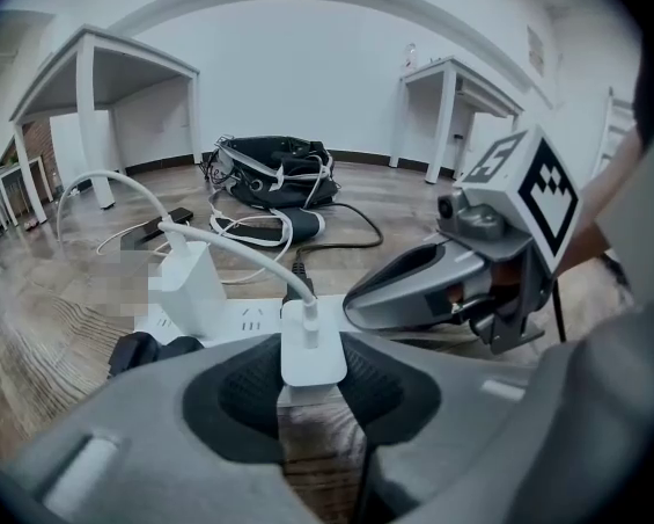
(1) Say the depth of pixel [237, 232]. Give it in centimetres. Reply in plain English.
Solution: The image puts pixel [237, 232] at a depth of 27.1cm.
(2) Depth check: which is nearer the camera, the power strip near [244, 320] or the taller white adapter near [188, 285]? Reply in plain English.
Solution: Out of the power strip near [244, 320] and the taller white adapter near [188, 285], closest to the camera is the taller white adapter.
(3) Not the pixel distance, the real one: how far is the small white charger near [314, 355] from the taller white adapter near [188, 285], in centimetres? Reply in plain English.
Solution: The taller white adapter near [188, 285] lies at a distance from the small white charger near [314, 355] of about 8.5cm.
